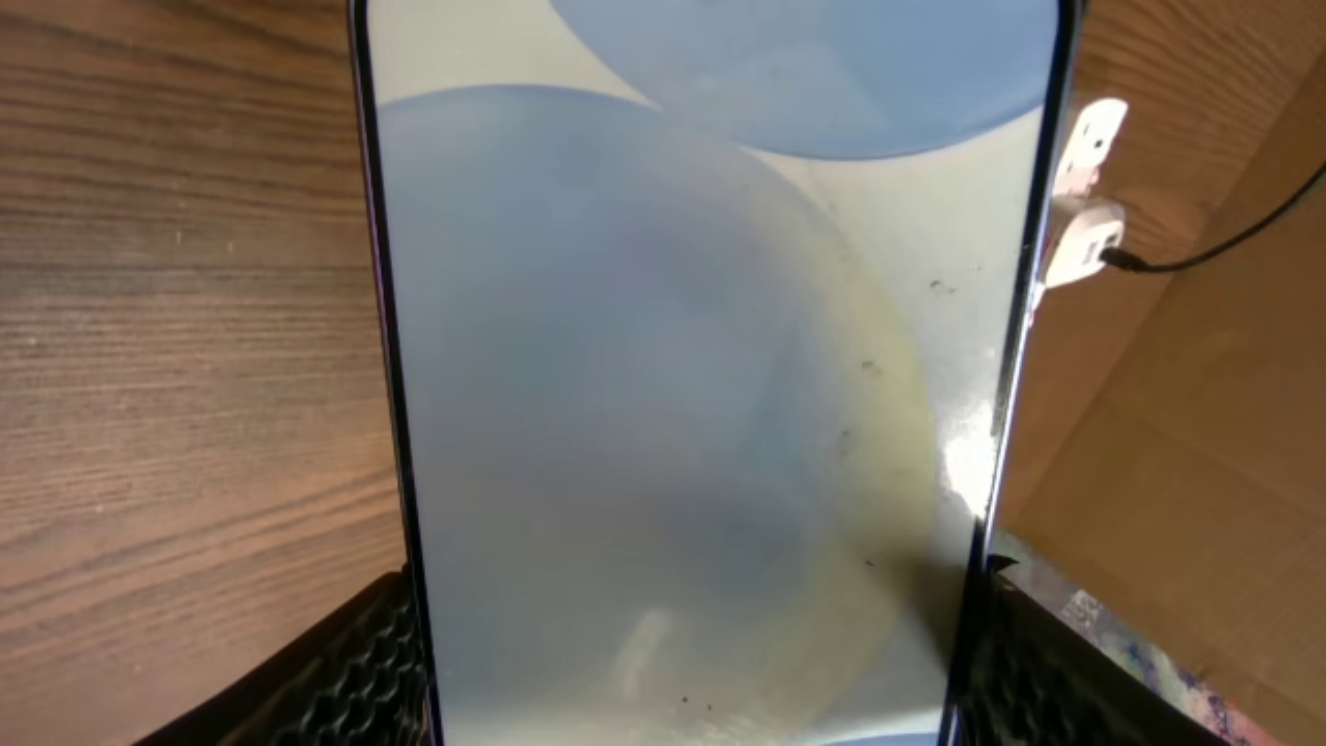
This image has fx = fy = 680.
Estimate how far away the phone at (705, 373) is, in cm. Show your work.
True size ≈ 7.2 cm
Endpoints: (388, 373), (1016, 373)
Apparent size = 1016 - 388 = 628 px
Distance from the camera = focal length × true size / apparent size = 680 × 7.2 / 628 = 7.8 cm
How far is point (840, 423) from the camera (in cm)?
8.0
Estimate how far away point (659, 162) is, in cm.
7.1
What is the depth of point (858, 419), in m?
0.080
